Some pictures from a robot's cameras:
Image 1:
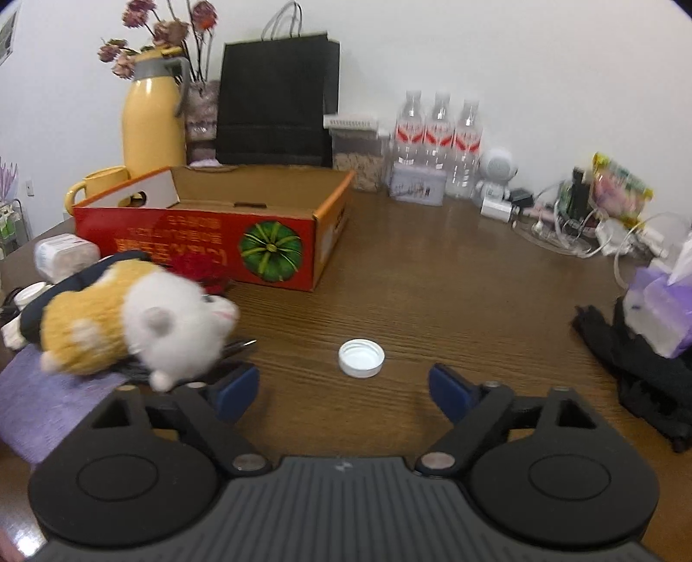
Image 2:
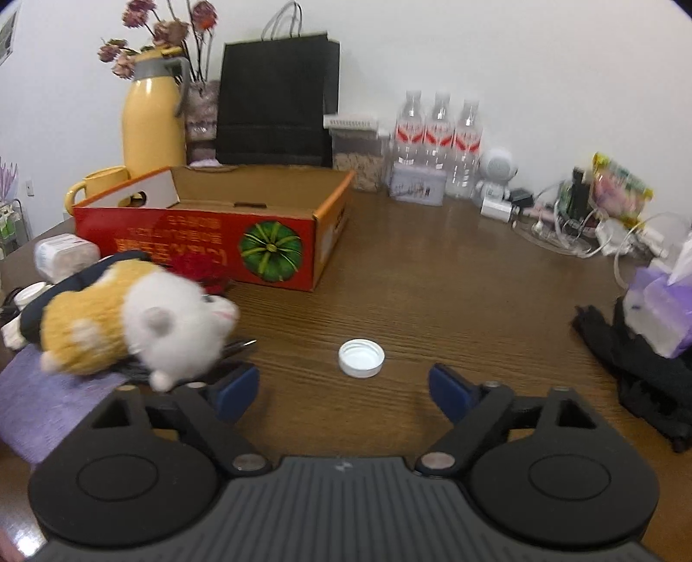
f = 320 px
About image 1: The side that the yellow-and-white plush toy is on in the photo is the left.
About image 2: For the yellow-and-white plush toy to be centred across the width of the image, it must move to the right.
